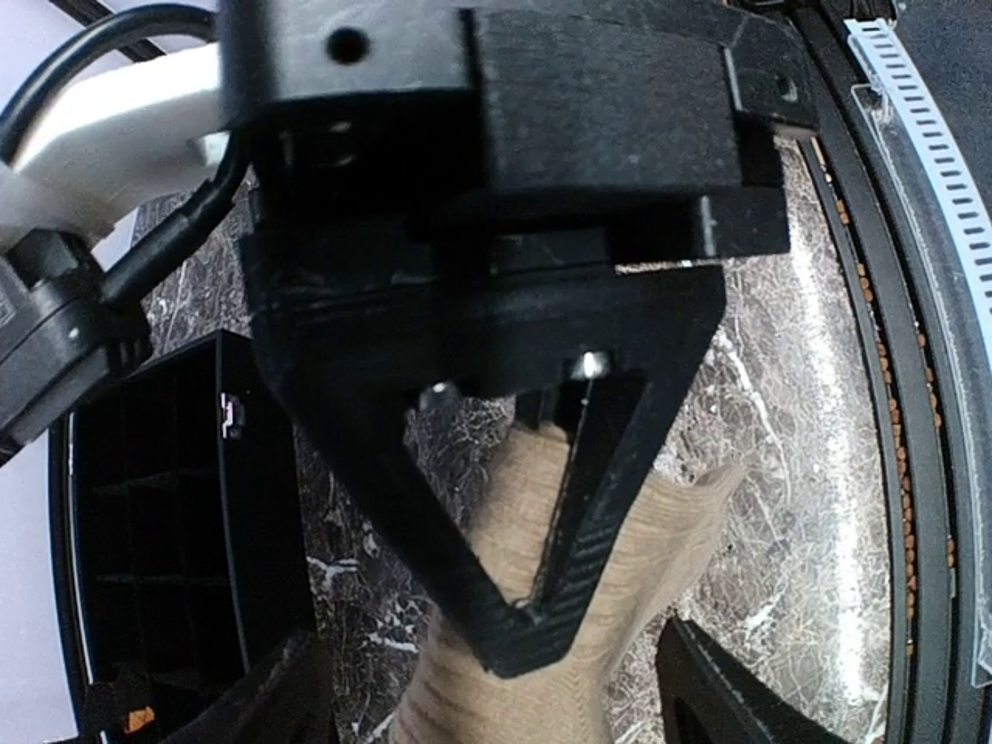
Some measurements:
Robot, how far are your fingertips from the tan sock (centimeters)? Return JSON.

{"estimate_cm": 1.5}

